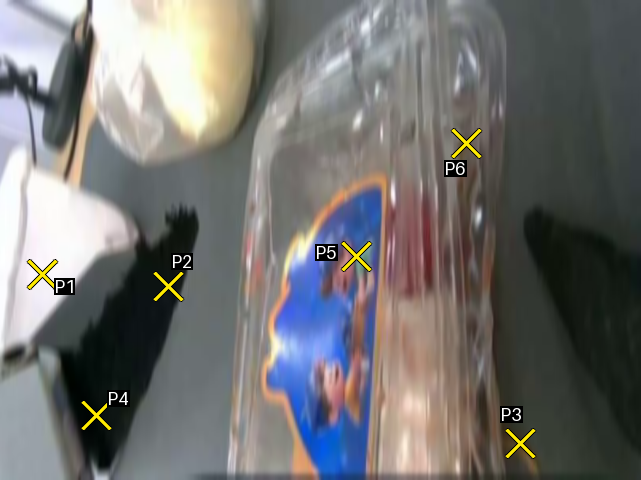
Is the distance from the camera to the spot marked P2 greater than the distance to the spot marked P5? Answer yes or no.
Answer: No.
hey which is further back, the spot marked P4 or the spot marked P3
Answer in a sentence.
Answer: The spot marked P3 is farther.
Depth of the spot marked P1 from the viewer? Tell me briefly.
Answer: Roughly 268mm.
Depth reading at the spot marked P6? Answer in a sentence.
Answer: It's roughly 137mm from the lens.
